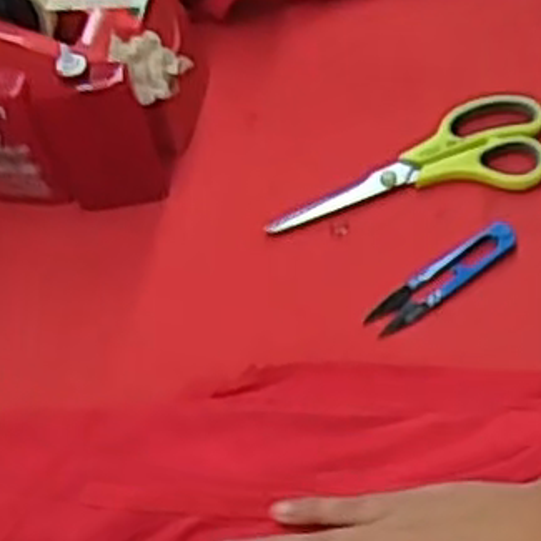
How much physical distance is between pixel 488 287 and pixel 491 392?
0.241ft

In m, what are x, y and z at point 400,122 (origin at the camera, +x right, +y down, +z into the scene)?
(0.086, -0.096, 0.719)

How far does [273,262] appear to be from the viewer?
0.67 metres

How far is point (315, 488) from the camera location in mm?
562

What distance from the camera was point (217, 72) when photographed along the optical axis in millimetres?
727

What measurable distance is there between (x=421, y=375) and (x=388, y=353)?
0.03 m

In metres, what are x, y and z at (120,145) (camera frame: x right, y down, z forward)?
(-0.089, -0.073, 0.677)

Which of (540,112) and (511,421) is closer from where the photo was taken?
(511,421)

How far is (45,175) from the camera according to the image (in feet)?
2.28

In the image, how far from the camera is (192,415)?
0.58 m

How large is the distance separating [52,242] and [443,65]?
0.910 ft

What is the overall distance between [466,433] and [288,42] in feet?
1.03

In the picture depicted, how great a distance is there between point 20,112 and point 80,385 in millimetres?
163

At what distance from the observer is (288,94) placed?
0.72m

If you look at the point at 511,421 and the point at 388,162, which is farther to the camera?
the point at 388,162

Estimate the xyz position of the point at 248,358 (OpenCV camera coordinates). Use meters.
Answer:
(-0.013, 0.053, 0.650)

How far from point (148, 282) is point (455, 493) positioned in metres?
0.25

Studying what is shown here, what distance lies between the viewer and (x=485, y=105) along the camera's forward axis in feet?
2.31

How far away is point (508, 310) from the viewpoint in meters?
0.62

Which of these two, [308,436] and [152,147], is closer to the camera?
[308,436]

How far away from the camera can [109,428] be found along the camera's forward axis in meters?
0.59
